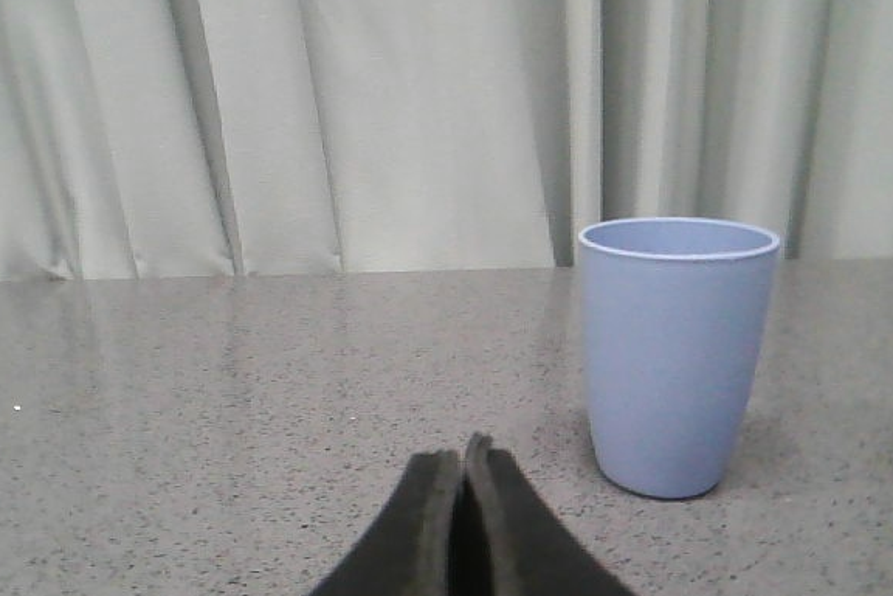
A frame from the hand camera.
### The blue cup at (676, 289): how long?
12.2 cm

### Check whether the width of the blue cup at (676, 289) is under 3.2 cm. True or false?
False

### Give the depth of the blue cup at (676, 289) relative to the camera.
27.6 cm

